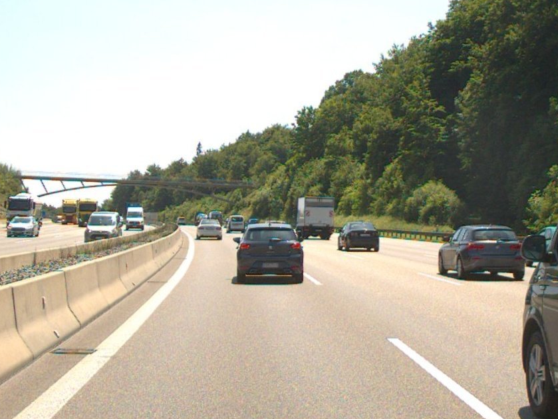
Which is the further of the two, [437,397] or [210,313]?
[210,313]

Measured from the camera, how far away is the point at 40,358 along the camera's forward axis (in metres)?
12.1

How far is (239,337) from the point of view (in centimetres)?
1449

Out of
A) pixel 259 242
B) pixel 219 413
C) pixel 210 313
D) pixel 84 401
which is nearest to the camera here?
pixel 219 413

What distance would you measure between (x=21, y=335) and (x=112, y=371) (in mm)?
1390

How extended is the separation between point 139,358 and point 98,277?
22.1 ft

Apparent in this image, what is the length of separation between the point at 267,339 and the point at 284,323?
7.25 feet

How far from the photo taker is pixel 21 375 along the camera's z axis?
10.7m

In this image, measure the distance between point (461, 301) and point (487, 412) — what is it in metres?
12.2

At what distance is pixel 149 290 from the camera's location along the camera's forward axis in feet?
78.6

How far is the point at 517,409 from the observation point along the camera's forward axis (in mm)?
9077

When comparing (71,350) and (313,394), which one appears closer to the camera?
(313,394)

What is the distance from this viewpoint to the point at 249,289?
24352 mm

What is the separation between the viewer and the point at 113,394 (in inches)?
382

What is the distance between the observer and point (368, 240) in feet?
174

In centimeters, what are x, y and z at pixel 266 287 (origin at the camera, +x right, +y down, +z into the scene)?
(-30, 174, 2504)

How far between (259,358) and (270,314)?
5784 millimetres

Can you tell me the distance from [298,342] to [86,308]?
4.05 meters

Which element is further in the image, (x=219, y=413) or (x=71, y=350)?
(x=71, y=350)

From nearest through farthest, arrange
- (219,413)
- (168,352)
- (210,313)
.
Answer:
(219,413) < (168,352) < (210,313)

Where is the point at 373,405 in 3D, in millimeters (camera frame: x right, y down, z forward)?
(802, 1590, 9159)

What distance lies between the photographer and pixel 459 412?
887 cm

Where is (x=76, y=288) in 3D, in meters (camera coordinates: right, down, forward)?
(-3.02, 1.12, 15.91)
